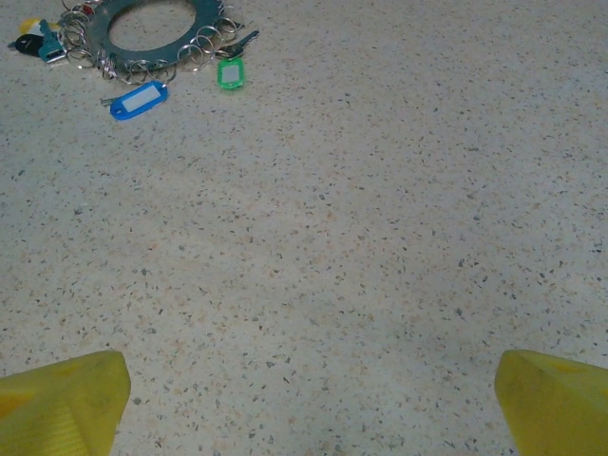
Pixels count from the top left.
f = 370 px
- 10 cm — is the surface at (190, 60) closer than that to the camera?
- Nope
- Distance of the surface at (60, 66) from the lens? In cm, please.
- 33.5 cm
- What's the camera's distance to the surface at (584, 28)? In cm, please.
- 34.6 cm
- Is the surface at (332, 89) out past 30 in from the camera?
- Nope
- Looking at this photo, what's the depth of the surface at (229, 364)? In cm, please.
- 20.0 cm
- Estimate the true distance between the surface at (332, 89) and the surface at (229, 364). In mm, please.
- 228 mm
